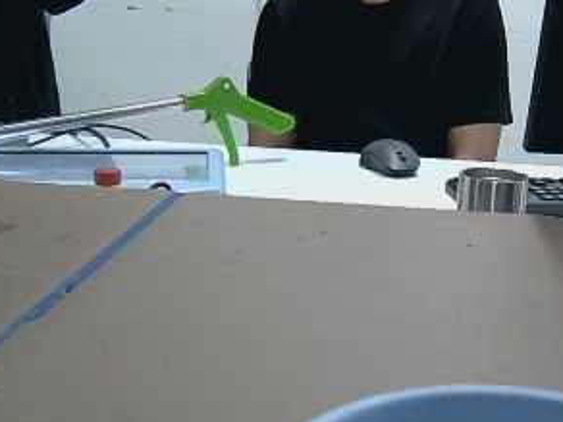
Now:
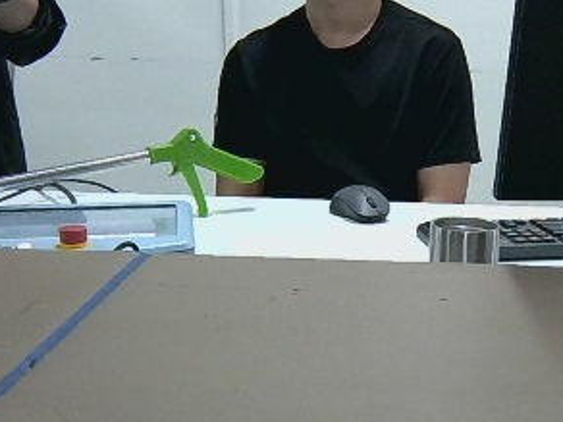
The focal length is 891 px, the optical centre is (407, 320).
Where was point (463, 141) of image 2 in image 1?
[496, 101]
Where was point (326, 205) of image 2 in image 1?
[356, 158]
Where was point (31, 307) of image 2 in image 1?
[68, 238]
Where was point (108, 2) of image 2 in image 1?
out of view
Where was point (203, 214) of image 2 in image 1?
[234, 163]
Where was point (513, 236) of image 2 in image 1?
[542, 193]
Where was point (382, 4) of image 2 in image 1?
out of view
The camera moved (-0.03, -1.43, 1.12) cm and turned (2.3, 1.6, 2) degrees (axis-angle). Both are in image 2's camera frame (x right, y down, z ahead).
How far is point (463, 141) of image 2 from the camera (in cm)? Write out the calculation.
In image 1: (496, 101)
Lens distortion: small
With the camera's turn undone = (496, 101) rotated by (-2.3, -1.6, -2) degrees = (463, 137)
Shift in y = 137 - 141 = -4 px, too small to triangulate
Depth by eye ≈ 153.6 cm
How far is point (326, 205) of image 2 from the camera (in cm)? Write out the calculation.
In image 1: (356, 158)
Lens distortion: small
With the camera's turn undone = (356, 158) rotated by (-2.3, -1.6, -2) degrees = (326, 197)
Shift in y = 197 - 205 = -8 px, too small to triangulate
Depth by eye ≈ 133.7 cm
